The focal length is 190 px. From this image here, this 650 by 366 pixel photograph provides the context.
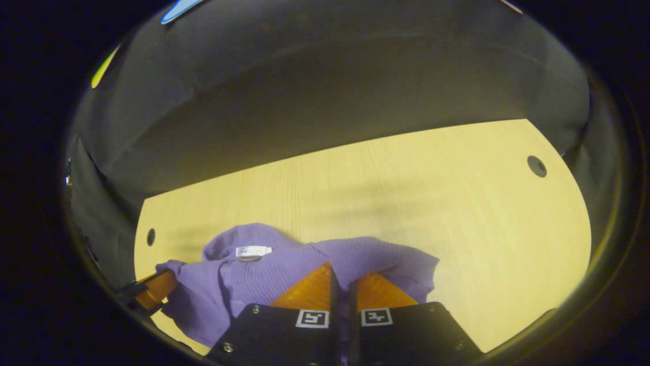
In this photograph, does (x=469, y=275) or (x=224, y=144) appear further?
(x=224, y=144)

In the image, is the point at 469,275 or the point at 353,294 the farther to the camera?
the point at 469,275

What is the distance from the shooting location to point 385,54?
17.9 centimetres

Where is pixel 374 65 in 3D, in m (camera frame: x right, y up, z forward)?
(0.062, 0.178, 0.195)

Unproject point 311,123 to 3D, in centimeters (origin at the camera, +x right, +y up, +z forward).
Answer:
(-2.3, 10.5, 27.4)

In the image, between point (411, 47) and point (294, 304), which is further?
point (411, 47)

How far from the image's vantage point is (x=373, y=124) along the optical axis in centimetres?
28.5

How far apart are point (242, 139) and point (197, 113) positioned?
99 mm

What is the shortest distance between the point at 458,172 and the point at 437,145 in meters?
0.071

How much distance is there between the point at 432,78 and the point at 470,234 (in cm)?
26.3

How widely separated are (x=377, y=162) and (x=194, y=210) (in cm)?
38.1

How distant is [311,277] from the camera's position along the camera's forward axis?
0.370 feet

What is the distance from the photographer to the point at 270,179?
0.316 metres

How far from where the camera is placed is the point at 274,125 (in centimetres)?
27.0

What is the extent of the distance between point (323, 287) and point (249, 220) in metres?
0.214

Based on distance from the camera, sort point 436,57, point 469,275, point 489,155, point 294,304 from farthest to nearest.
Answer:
point 489,155 → point 436,57 → point 469,275 → point 294,304

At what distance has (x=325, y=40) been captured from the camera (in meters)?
0.162

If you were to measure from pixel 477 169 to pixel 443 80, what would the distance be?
0.569 feet

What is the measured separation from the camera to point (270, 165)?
0.337 meters

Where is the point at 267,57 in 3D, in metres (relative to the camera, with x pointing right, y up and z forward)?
(-0.078, 0.177, 0.175)

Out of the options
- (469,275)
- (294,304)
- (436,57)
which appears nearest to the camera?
(294,304)

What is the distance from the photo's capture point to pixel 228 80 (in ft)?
0.633

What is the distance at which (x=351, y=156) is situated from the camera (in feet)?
0.995
